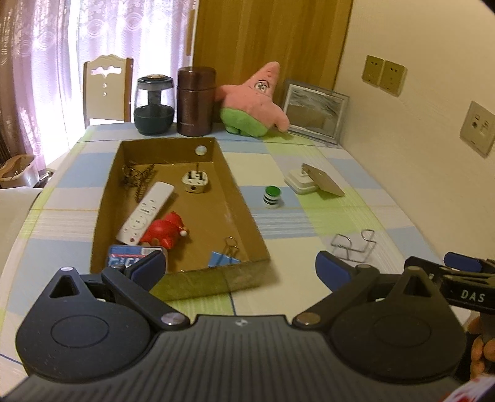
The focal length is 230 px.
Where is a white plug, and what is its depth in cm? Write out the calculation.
Pixel: (195, 181)
Edges: (181, 180), (208, 183)
Apparent size = √((208 - 181)² + (183 - 180)²) = 27 px
Real size ≈ 5.3 cm
Depth = focal length · real size / apparent size = 230 · 5.3 / 27 = 45.1 cm
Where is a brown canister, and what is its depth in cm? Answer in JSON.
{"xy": [195, 102], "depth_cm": 58.9}
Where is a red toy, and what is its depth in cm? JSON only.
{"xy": [165, 230], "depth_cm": 30.8}
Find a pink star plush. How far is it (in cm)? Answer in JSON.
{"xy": [254, 102], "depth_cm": 60.1}
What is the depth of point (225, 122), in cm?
65.6
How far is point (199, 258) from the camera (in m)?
0.327
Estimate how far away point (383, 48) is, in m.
0.471
